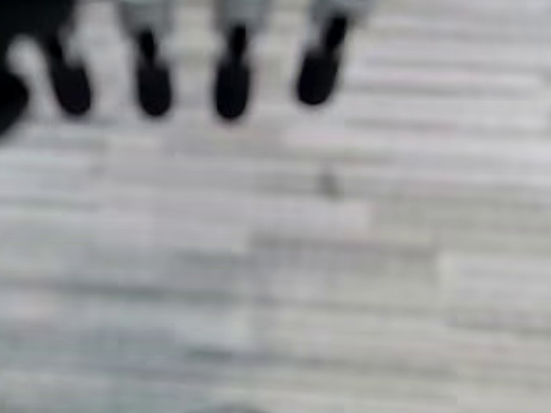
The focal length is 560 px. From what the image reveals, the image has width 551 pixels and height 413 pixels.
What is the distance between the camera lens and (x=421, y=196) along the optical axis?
27.37 inches

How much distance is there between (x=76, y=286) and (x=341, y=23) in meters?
0.525

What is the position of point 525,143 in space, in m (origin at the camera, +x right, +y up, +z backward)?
(0.306, 0.078, -0.740)

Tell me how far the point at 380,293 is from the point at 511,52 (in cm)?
40.0

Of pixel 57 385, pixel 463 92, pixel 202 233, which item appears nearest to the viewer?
pixel 57 385

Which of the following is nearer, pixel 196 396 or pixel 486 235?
pixel 196 396

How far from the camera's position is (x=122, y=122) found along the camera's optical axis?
69.6 centimetres

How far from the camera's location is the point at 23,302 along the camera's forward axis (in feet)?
1.927

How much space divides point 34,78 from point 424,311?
1.854 feet

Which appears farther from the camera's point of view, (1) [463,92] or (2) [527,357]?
(1) [463,92]

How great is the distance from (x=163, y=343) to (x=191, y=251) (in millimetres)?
109

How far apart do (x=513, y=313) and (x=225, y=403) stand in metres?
0.327

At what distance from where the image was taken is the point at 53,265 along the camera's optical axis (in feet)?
1.996

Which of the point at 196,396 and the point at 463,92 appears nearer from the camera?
the point at 196,396

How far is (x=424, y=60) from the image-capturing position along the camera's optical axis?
2.569ft

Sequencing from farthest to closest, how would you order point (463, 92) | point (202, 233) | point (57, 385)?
1. point (463, 92)
2. point (202, 233)
3. point (57, 385)

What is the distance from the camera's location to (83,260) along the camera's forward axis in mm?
616

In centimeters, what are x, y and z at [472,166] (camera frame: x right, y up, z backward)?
(23.8, 4.9, -72.0)

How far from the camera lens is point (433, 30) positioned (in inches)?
31.76

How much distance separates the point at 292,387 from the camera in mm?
582

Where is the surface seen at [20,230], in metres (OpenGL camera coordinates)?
(-0.299, -0.028, -0.621)

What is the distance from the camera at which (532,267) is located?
0.669 m

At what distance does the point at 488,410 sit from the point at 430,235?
0.193m
